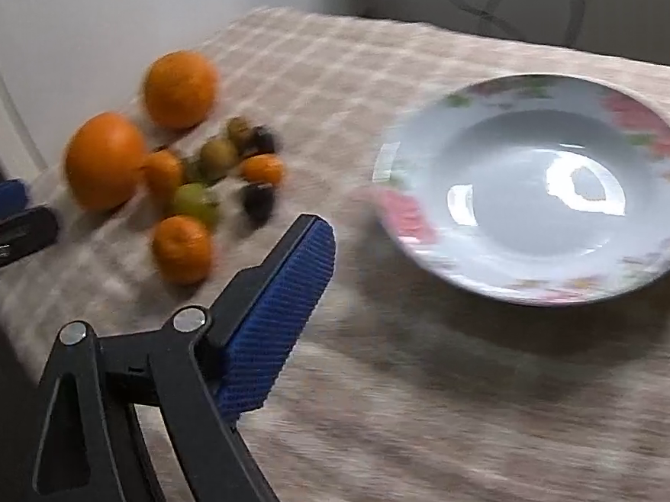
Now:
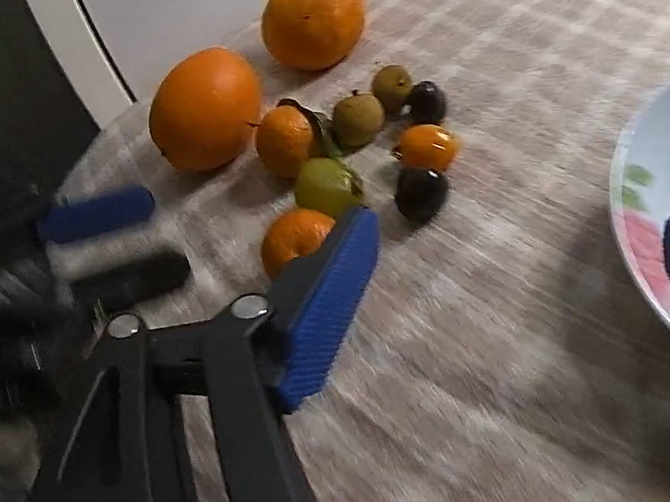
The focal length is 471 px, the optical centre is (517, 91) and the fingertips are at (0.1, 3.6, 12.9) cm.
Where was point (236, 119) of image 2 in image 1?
[128, 166]
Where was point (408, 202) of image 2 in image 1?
[250, 207]
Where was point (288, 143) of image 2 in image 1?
[166, 176]
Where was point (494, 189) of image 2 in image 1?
[312, 196]
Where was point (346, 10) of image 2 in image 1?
[202, 77]
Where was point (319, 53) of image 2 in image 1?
[185, 114]
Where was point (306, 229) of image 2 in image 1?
[179, 225]
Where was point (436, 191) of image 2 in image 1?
[268, 198]
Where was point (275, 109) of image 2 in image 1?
[154, 153]
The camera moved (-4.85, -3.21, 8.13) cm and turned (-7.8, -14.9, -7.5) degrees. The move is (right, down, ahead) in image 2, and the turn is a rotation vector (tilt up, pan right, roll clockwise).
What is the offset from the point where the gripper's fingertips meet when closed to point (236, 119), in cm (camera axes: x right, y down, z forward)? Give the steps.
Match in image 1: (128, 166)
Lens distortion: too large to triangulate
Estimated depth ≈ 22.5 cm
Right of the camera ≈ -15.5 cm
Down from the camera ≈ 1.5 cm
Offset = (right, down, depth) - fingertips = (-15.5, 1.5, 22.5) - (0.1, 3.6, 12.9) = (-15.6, -2.1, 9.6) cm
Between the fingers? no
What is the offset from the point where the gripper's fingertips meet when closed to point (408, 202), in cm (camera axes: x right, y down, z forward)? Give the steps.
Match in image 1: (250, 207)
Lens distortion: too large to triangulate
Estimated depth ≈ 19.9 cm
Right of the camera ≈ -4.8 cm
Down from the camera ≈ 4.9 cm
Offset = (right, down, depth) - fingertips = (-4.8, 4.9, 19.9) - (0.1, 3.6, 12.9) = (-4.9, 1.3, 7.0) cm
Between the fingers? no
